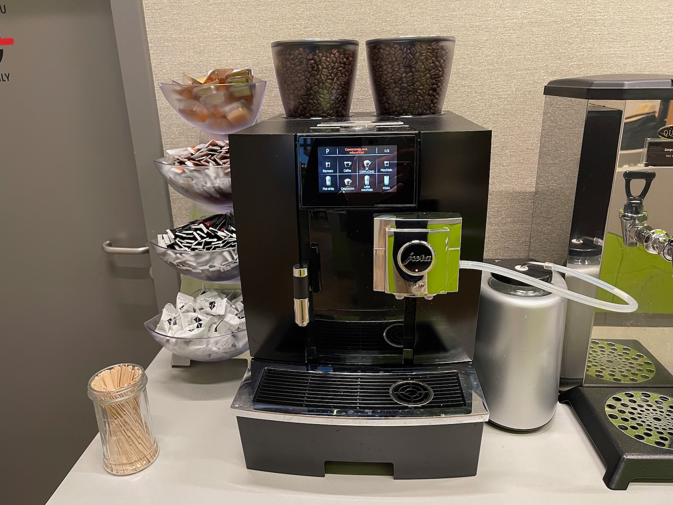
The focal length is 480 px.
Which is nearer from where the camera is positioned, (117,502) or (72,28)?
(117,502)

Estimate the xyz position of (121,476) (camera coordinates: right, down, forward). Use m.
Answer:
(-0.32, 0.34, 0.72)

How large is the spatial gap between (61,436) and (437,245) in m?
1.53

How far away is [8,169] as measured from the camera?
132 centimetres

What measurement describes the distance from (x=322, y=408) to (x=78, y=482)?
0.39 meters

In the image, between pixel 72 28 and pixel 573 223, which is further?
pixel 72 28

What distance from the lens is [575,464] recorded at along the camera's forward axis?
73 cm

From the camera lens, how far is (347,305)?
0.73m

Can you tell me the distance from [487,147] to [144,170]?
2.53 feet

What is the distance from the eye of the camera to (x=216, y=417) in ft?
2.77

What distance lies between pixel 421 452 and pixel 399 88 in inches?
22.8

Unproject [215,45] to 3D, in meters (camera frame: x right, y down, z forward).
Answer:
(-0.25, -0.43, 1.00)

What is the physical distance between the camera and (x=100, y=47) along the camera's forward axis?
3.97 feet

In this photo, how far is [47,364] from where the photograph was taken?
58.9 inches

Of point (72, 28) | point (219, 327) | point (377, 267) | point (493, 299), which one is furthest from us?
point (72, 28)

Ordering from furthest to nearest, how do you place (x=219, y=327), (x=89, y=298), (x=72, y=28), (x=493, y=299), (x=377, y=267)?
(x=89, y=298) > (x=72, y=28) > (x=219, y=327) > (x=493, y=299) > (x=377, y=267)

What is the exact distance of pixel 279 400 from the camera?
685 mm

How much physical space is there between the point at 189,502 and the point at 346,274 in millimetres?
392

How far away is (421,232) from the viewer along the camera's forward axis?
23.4 inches

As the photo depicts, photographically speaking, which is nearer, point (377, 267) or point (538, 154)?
point (377, 267)

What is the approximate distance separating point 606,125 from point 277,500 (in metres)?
0.74

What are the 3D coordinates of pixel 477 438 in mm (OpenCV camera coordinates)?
(199, 263, 676)

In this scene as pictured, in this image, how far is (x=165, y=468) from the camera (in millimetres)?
734
